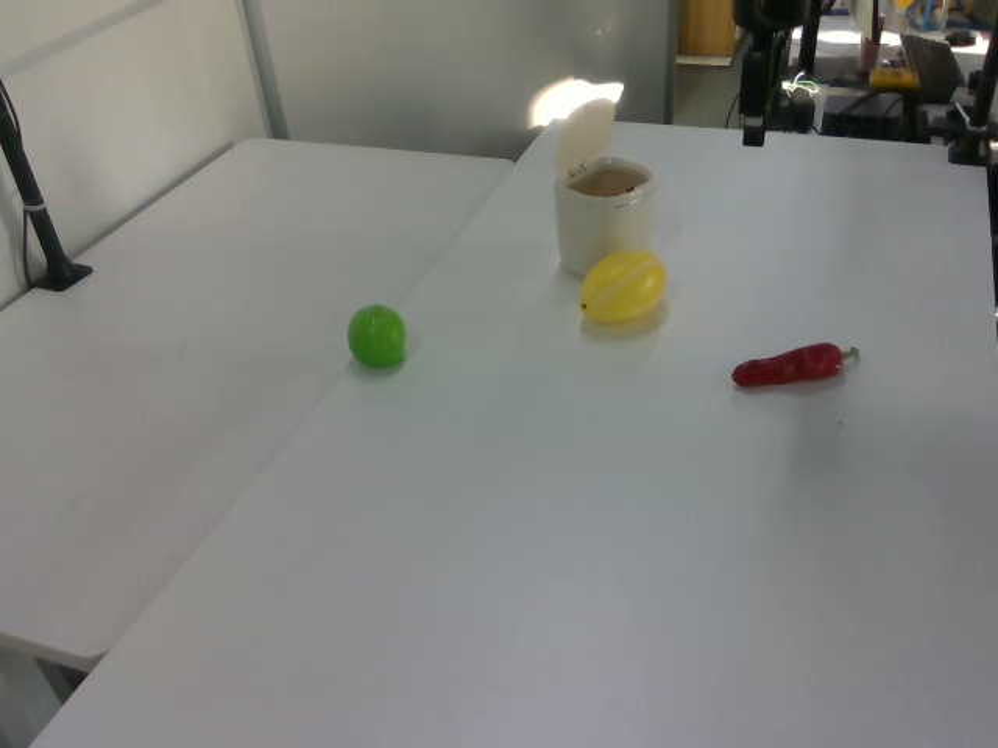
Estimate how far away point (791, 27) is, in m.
0.930
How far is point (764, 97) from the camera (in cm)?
93.8
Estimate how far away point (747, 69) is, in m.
0.930
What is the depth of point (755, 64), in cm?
92.6
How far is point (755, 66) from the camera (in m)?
0.926
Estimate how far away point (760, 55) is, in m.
0.923
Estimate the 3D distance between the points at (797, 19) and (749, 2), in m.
0.050
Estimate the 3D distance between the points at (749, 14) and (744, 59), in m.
0.047
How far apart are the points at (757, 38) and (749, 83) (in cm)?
4.7
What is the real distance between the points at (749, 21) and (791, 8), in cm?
4.0
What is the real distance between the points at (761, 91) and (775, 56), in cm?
5.4
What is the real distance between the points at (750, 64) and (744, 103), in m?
0.038
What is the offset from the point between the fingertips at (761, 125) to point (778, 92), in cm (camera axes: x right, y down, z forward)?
2.3, -4.0, 1.5
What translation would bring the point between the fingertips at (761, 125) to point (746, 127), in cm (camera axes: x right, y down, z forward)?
-2.8, 1.3, -4.4
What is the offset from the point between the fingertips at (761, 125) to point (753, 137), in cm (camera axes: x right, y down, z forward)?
-2.1, 2.5, -4.5
